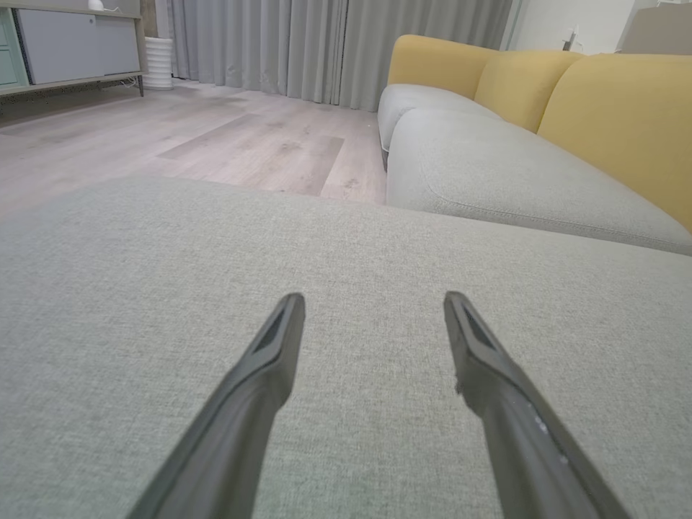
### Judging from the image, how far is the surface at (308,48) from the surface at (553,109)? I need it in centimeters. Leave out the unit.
261.0

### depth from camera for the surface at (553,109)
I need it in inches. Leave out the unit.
54.3

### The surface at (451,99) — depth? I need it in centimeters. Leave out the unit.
178.5

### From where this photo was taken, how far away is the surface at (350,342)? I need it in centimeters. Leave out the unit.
20.8

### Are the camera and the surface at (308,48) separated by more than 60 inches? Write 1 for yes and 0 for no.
1

